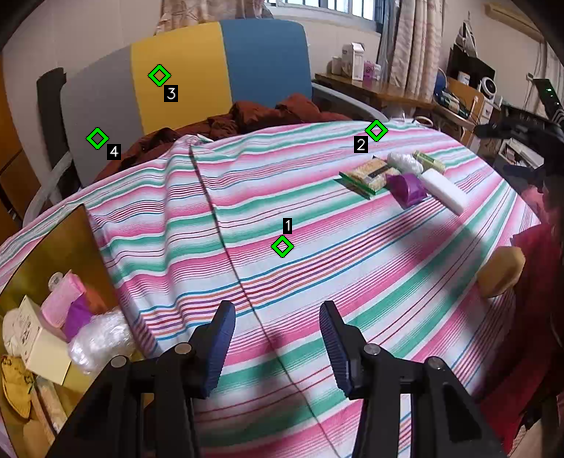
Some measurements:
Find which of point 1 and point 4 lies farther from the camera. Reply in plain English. Point 4 is deeper.
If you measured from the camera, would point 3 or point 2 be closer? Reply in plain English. Point 2 is nearer the lens.
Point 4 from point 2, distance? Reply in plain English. Somewhere around 100.7 cm.
